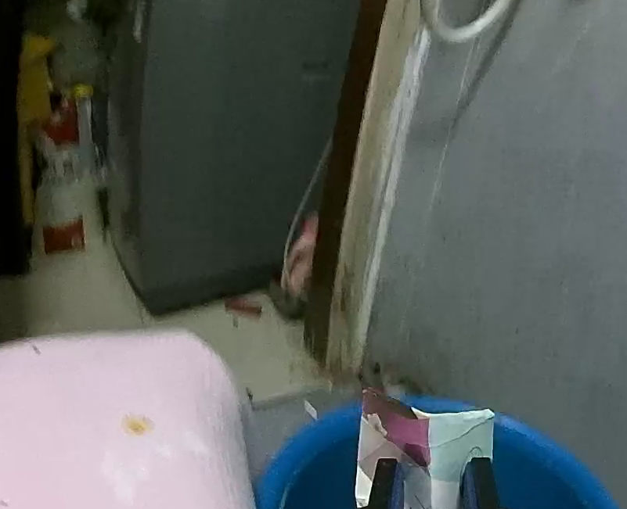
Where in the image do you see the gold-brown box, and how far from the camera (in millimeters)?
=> I can't answer that: there isn't a gold-brown box in the photo.
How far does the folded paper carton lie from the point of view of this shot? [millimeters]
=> 113 mm
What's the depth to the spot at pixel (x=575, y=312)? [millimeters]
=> 601 mm
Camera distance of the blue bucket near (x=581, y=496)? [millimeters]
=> 292 mm
